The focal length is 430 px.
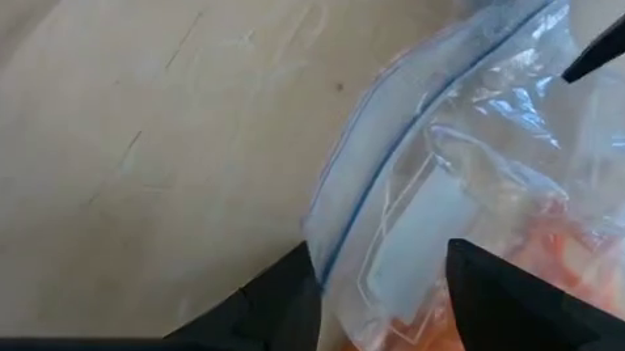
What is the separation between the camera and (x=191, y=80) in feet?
0.353

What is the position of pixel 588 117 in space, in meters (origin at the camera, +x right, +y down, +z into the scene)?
(0.125, -0.026, 0.184)

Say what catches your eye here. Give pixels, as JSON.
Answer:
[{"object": "clear plastic bag", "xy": [461, 204]}]

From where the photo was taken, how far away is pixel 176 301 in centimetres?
10.0

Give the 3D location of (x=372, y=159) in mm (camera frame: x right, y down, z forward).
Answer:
(19, -5, 129)

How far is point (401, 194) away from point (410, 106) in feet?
0.097

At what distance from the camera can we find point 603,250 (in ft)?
0.585

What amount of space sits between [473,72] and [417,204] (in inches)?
2.27

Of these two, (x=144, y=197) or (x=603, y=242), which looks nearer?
(x=144, y=197)

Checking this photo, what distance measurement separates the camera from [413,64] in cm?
14.2

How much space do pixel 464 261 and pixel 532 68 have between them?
11.9 centimetres

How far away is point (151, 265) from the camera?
9.8 cm

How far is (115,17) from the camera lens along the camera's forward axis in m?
0.101

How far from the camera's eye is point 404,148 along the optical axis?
0.440 feet

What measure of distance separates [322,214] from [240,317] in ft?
0.192

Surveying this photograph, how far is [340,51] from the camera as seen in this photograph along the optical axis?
129 mm

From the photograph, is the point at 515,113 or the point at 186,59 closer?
the point at 186,59

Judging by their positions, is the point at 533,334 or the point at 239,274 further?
the point at 239,274
